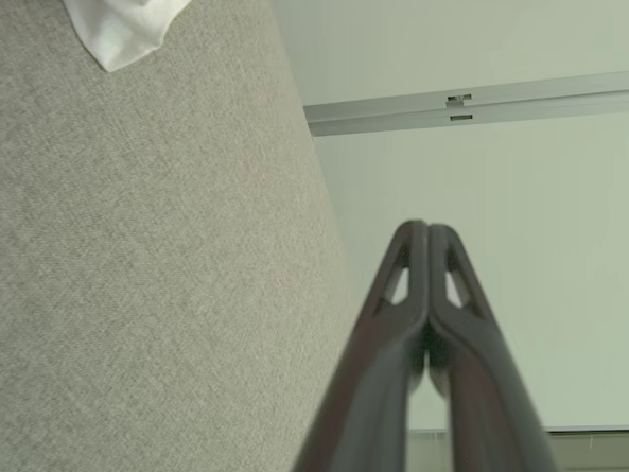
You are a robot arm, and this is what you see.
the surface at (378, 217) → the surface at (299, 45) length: 31.8 cm.
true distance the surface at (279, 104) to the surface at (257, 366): 16.8 cm.
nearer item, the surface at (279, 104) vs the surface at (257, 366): The surface at (257, 366).
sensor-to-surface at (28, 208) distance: 16.6 cm.
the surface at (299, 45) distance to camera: 68.4 cm.
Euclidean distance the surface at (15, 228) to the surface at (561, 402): 123.6 cm.
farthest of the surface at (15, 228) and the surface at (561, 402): The surface at (561, 402).
